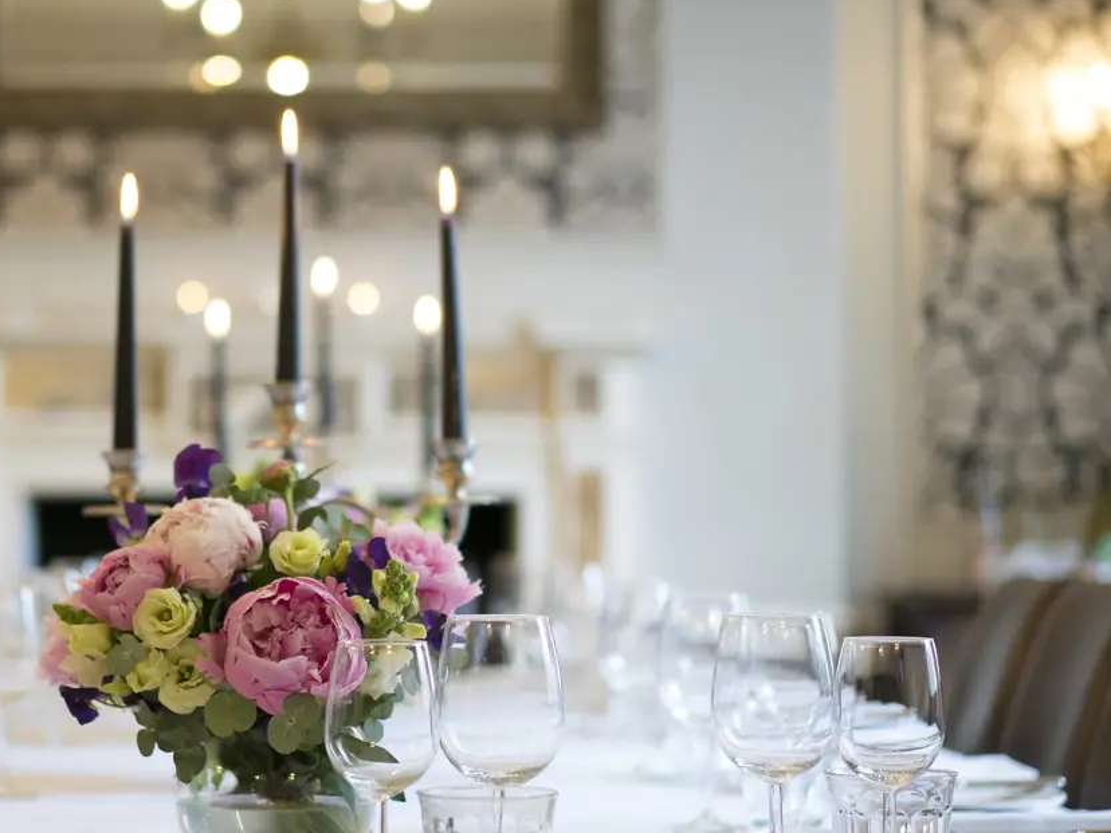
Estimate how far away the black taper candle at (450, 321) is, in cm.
185.7
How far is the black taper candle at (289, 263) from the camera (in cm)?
175.8
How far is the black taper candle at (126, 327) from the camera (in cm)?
184.8
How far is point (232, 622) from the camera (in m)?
1.340
